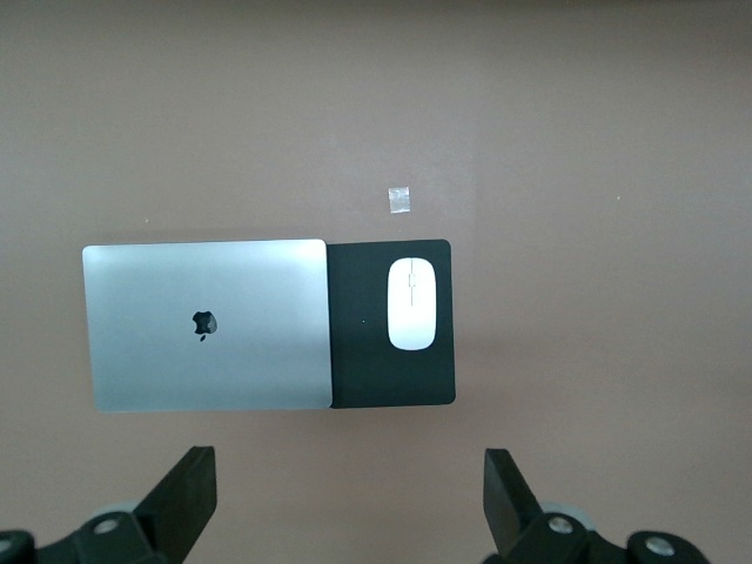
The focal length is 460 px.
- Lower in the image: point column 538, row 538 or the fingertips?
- point column 538, row 538
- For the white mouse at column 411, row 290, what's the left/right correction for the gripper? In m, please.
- right: 0.05 metres
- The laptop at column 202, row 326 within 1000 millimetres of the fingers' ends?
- yes
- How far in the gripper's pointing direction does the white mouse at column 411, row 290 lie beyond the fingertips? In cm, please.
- 40 centimetres
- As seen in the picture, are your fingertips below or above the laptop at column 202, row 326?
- below
